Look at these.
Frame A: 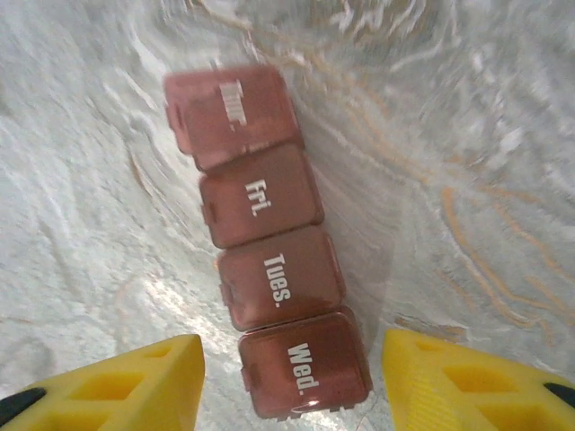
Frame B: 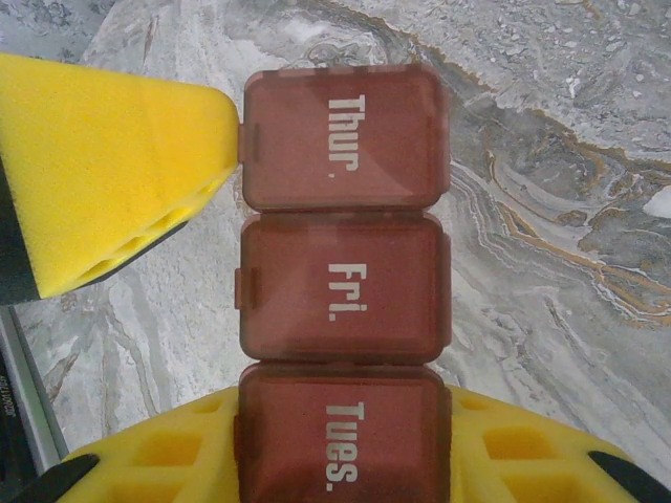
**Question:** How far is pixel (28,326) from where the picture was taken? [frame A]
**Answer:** 17 centimetres

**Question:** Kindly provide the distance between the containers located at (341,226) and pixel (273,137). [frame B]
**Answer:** 2 centimetres

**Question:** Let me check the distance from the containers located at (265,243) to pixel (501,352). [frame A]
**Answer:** 9 centimetres

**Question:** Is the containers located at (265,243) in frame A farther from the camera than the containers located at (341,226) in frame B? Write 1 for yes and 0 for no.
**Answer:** 1

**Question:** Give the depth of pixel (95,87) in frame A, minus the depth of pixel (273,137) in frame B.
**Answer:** 9 centimetres

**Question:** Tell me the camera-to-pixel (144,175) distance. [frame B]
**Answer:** 9 centimetres

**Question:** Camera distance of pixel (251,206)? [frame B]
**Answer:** 8 centimetres

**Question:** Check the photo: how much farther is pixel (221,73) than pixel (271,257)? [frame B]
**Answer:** 22 centimetres

